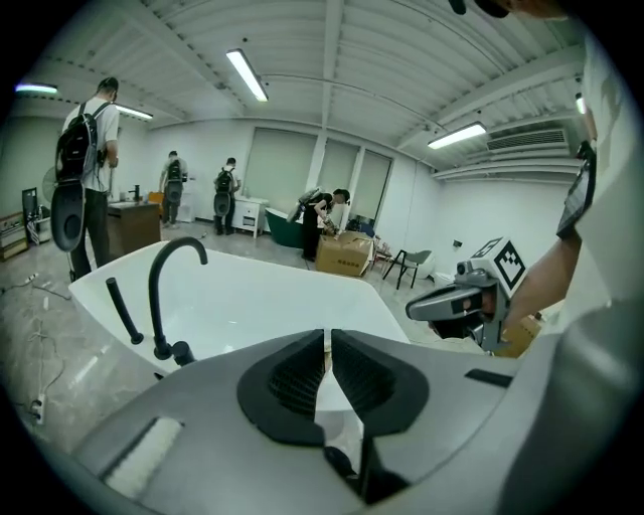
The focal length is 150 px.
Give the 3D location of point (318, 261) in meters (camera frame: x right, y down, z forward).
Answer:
(-0.071, 0.075, 2.349)

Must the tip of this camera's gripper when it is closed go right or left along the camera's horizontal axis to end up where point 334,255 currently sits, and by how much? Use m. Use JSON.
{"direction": "right", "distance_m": 0.166}

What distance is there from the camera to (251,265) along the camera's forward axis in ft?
2.891

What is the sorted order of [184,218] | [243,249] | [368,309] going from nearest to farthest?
[368,309] → [243,249] → [184,218]

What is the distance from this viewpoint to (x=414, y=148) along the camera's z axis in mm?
2771

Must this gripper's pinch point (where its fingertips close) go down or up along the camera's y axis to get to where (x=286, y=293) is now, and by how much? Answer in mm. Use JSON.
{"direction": "down", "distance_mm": 180}

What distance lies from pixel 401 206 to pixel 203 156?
5190 millimetres

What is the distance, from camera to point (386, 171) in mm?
3307

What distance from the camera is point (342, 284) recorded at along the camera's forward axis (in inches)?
37.62

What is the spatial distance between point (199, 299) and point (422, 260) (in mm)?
2794

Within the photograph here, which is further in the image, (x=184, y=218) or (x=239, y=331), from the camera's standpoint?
(x=184, y=218)

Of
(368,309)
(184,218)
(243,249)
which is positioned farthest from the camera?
(184,218)

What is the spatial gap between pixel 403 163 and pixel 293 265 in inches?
137.01

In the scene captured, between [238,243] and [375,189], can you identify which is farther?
[375,189]

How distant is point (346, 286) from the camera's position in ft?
3.136

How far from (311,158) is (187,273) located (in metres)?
3.428

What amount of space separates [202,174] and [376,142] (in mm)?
4281

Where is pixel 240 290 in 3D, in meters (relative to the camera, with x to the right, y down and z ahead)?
(-0.529, 0.220, 0.899)

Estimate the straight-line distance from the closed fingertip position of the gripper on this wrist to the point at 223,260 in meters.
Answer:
0.973

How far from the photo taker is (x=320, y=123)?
8.792 feet

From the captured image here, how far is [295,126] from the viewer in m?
2.842

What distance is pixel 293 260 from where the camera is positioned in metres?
2.557

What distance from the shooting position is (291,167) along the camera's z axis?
324.0cm

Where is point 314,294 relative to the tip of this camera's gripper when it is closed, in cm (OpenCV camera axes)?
(-6.2, 18.6, 82.3)

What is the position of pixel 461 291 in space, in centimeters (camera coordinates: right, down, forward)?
(19.9, 5.1, 17.2)

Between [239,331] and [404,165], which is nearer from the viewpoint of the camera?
[239,331]

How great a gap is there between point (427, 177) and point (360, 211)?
199.0 cm
